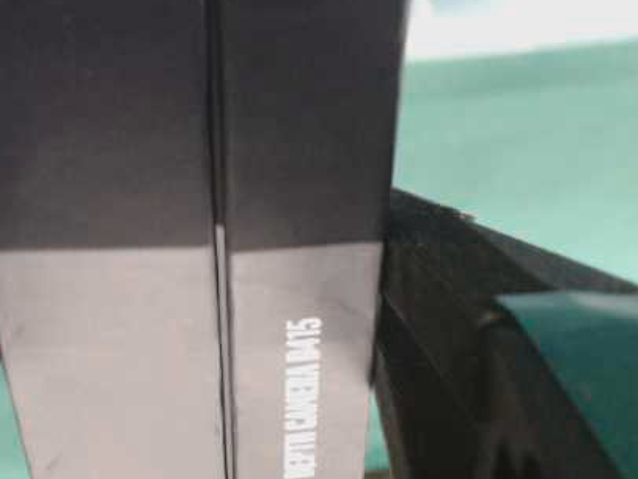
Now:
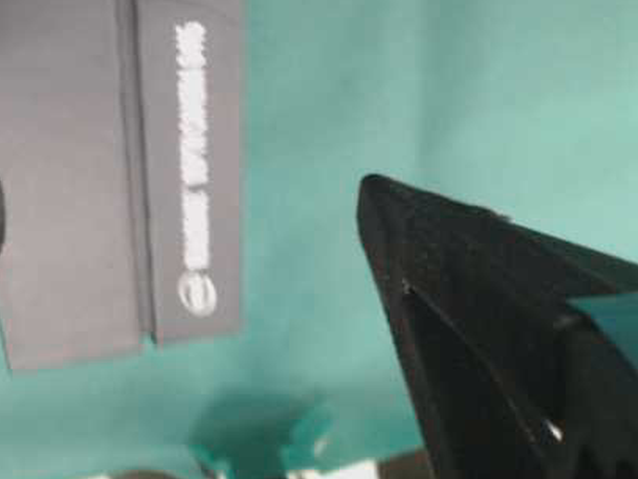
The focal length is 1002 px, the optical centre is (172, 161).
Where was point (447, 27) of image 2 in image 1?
hidden
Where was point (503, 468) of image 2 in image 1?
on the gripper
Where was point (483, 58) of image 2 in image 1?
hidden
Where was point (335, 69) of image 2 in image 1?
hidden
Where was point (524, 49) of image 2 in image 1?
hidden
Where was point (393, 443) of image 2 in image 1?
hidden
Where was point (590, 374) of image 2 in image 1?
on the gripper
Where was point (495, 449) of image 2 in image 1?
on the gripper
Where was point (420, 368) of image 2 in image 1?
on the gripper
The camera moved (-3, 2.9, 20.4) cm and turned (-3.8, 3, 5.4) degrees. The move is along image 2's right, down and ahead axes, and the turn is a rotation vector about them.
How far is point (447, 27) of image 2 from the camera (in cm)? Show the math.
Match in image 1: hidden, so can't triangulate
Depth ≈ 30.1 cm
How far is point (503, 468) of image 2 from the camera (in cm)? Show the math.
Match in image 1: it moves with the camera, so can't triangulate
Depth ≈ 12.3 cm
